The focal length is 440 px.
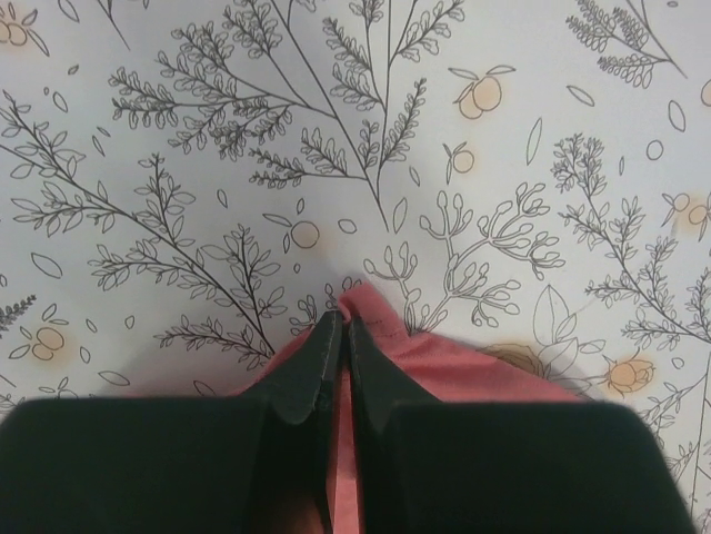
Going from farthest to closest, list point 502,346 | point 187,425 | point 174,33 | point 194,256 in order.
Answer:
point 502,346
point 194,256
point 174,33
point 187,425

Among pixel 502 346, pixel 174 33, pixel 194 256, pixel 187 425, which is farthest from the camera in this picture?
pixel 502 346

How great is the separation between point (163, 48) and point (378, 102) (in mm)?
61

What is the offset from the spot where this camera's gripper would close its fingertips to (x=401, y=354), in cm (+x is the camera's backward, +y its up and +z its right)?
(-1.0, -1.2, 2.1)

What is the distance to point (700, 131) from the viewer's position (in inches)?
5.47

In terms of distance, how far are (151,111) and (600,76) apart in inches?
5.22

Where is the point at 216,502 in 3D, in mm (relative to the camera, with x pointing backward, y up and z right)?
(-29, -15, -9)

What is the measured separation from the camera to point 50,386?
0.153m

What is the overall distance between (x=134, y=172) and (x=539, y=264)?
0.443ft

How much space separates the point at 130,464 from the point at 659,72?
0.166 m

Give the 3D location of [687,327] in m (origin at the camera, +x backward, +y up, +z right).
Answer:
(-0.168, -0.022, 0.133)

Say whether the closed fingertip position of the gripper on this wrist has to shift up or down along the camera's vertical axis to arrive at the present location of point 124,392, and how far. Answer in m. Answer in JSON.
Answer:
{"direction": "down", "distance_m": 0.026}

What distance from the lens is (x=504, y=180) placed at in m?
0.139

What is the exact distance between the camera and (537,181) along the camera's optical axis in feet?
0.460

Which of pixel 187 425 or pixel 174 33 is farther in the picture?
pixel 174 33

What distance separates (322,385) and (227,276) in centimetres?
7.1

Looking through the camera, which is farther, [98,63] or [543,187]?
[543,187]

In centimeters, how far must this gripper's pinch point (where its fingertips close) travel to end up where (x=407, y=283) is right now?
2.6

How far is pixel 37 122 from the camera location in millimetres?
121

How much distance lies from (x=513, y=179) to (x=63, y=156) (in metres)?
0.136

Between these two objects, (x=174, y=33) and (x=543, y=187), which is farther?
(x=543, y=187)

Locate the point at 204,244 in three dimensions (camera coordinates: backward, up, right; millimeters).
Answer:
(-139, 9, -45)

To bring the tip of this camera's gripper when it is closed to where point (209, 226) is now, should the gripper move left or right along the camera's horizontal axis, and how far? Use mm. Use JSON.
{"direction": "left", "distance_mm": 42}

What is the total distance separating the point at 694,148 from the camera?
0.461 feet

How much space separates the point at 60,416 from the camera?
3.3 centimetres

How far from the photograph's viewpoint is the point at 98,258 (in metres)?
0.137

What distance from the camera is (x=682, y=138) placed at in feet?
0.456
